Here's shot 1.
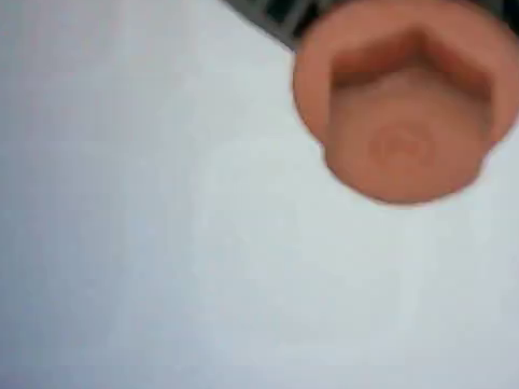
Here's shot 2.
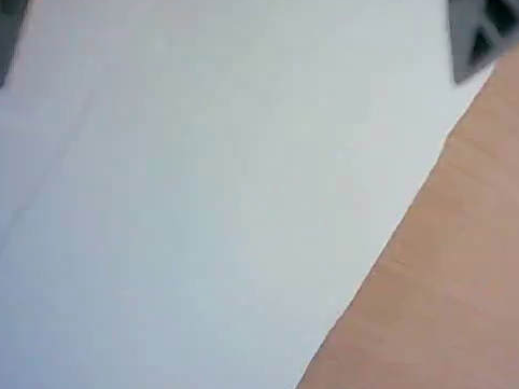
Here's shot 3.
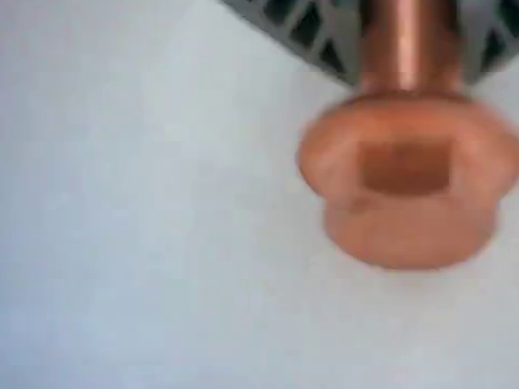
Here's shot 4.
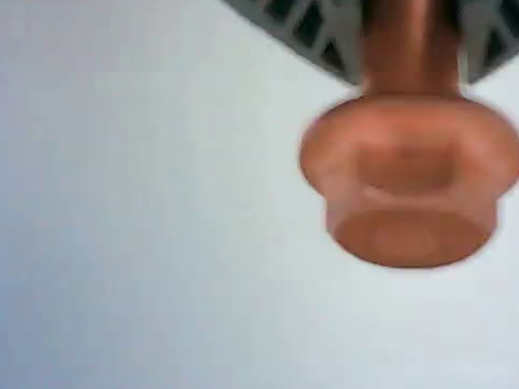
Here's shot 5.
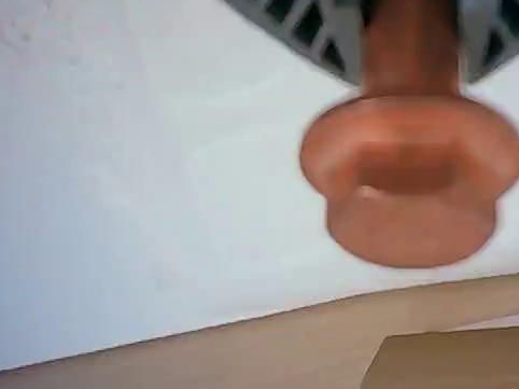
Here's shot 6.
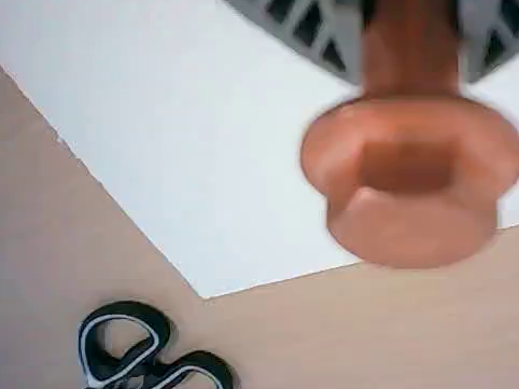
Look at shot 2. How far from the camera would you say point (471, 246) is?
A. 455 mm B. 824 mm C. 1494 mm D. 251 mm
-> D.
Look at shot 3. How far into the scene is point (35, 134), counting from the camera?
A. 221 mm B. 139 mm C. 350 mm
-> B.
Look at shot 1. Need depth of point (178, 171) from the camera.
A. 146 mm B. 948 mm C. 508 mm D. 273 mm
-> D.
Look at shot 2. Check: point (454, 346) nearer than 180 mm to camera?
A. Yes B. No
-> B.
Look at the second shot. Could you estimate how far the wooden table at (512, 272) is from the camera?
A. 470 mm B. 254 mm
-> B.
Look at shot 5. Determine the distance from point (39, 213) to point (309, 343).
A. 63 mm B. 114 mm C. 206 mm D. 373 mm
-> C.
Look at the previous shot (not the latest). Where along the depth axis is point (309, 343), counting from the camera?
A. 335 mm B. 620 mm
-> A.
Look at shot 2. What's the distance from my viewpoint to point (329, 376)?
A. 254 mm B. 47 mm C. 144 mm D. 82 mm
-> A.
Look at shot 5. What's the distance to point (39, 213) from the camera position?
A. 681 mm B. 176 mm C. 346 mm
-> C.
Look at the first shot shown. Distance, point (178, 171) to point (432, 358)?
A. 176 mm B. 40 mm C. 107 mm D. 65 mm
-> A.
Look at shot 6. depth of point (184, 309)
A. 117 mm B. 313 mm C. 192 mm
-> B.
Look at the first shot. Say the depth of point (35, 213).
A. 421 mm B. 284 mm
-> B.
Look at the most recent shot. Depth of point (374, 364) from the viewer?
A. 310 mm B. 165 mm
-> A.
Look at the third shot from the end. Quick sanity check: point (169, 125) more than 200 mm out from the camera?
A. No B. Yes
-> B.
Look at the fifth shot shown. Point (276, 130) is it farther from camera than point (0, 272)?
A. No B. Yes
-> B.
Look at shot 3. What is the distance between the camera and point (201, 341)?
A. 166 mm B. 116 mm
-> A.
